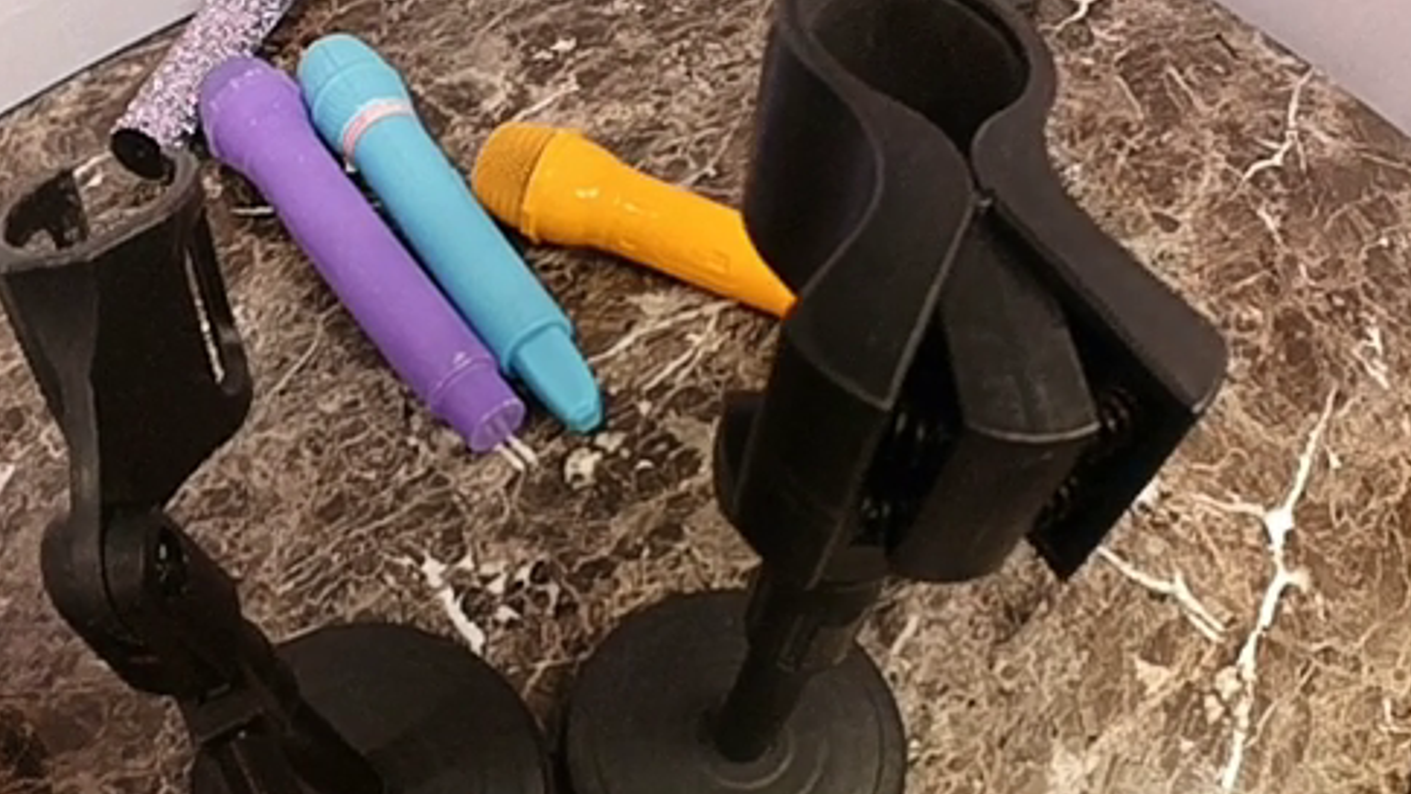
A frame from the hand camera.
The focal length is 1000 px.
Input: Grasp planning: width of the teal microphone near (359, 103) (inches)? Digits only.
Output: 1.3
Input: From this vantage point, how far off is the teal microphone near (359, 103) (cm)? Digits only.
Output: 40.1
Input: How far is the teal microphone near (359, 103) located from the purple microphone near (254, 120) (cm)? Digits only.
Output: 4.7
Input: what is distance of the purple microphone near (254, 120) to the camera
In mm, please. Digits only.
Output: 388
